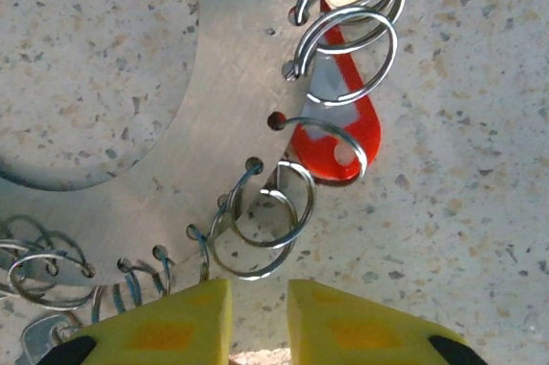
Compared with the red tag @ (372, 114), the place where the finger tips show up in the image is lower.
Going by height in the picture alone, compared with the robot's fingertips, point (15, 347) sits lower.
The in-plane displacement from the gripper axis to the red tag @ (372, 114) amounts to 1.1 in right and 1.6 in up.
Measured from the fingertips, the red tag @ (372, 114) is 2.1 in away.
